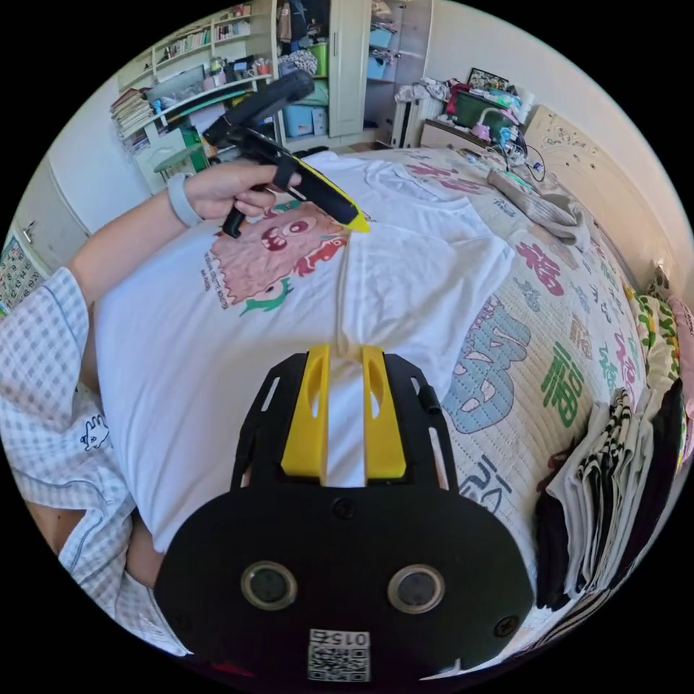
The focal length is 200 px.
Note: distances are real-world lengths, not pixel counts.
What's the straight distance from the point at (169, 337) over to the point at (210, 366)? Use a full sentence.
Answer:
The straight-line distance between the point at (169, 337) and the point at (210, 366) is 7.8cm.
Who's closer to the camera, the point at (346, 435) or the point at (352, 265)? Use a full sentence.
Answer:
Of the point at (352, 265) and the point at (346, 435), the one nearer the lens is the point at (346, 435).
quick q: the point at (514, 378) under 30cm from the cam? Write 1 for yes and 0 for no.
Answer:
1
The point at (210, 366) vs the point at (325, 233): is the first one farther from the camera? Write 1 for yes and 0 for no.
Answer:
0
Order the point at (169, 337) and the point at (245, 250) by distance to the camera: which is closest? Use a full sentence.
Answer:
Of the point at (169, 337) and the point at (245, 250), the camera is closer to the point at (169, 337).
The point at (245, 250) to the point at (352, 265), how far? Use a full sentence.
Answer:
Going straight from the point at (245, 250) to the point at (352, 265) covers 14.6cm.
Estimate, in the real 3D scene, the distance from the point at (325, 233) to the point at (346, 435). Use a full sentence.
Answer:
The straight-line distance between the point at (325, 233) and the point at (346, 435) is 23.3cm.
